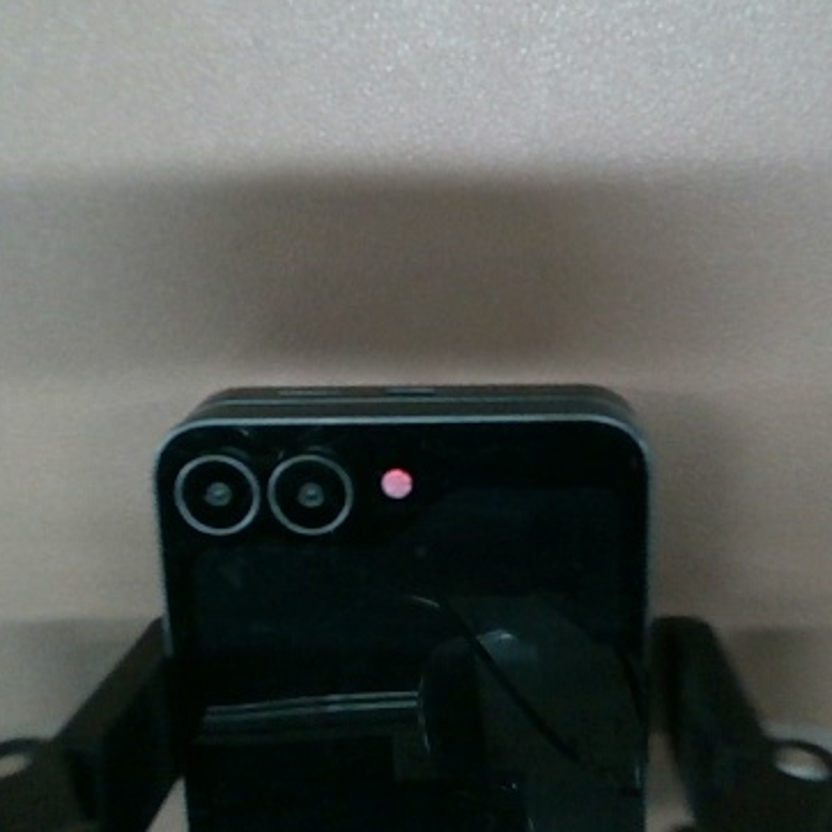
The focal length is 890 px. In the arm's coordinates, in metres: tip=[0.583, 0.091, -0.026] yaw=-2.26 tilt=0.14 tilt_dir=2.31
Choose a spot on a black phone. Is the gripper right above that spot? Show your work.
Black phone: pixel (403, 566)
Where the gripper would land: (433, 650)
Error right in the picture ≈ 0.000 m
Error up in the picture ≈ 0.035 m
Picture right, in the arm's axes = (cos(yaw), sin(yaw)) = (cos(-2.26), sin(-2.26)) = (-0.636, -0.772)
Picture up, in the arm's axes = (-sin(yaw), cos(yaw)) = (0.772, -0.636)
Move = error right × picture right + error up × picture up = 0.000 × (-0.636, -0.772) + 0.035 × (0.772, -0.636) = (0.027, -0.022) m
New position = tip + move = (0.583, 0.091) + (0.027, -0.022) = (0.610, 0.069) m
Length of the move = √(0.027² + (-0.022)²) = 0.035 m
Lined up (within 0.02 m)? 0.035 ≥ 0.02, so no
